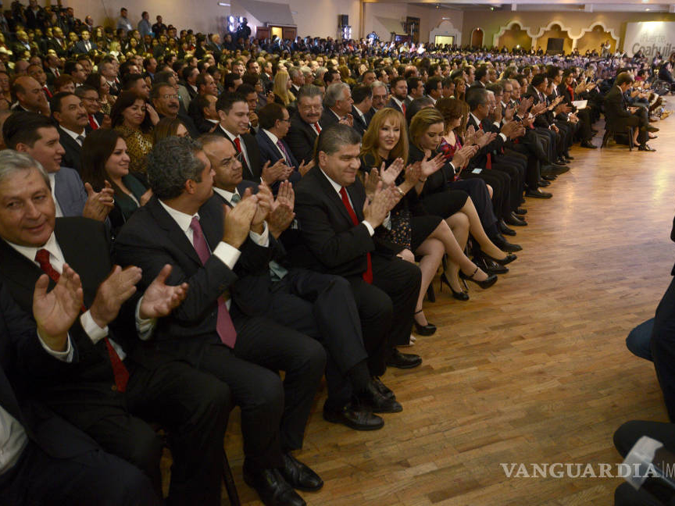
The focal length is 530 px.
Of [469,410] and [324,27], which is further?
[324,27]

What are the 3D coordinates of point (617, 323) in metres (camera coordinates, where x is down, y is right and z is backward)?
(0.46, 1.84, -3.49)

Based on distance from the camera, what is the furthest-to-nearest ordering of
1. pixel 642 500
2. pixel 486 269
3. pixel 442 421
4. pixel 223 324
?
1. pixel 486 269
2. pixel 442 421
3. pixel 223 324
4. pixel 642 500

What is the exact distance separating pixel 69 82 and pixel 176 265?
13.5 ft

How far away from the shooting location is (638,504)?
1.59 meters

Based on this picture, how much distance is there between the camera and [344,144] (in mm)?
2657

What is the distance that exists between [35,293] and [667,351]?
2.43 meters

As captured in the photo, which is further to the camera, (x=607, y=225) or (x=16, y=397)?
(x=607, y=225)

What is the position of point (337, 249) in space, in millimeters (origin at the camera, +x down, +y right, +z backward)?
(-17, 1, -2557)

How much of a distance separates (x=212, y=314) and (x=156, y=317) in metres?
0.27

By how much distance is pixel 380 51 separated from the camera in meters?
21.6

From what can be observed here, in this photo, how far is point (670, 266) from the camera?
4456 millimetres

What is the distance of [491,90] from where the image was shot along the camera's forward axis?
223 inches

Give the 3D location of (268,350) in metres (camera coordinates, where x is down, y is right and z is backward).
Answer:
(0.41, -0.29, -2.17)

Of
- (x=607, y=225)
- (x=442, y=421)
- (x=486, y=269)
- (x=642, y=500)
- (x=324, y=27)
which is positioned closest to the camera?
(x=642, y=500)

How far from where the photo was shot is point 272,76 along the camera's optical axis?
9.15m

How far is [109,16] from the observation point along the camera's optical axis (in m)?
15.6

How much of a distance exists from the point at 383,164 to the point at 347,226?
925mm

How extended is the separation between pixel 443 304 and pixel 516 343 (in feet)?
2.14

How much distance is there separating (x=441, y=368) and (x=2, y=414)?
2158 mm

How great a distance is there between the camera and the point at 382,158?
3.58 meters

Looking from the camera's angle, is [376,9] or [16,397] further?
[376,9]

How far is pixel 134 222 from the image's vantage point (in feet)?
6.64
